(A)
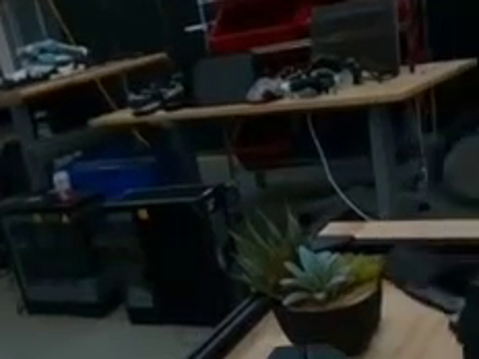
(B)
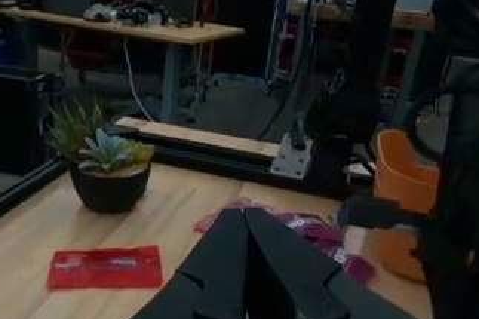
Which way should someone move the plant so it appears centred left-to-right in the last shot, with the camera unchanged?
Right
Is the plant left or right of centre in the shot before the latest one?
Right
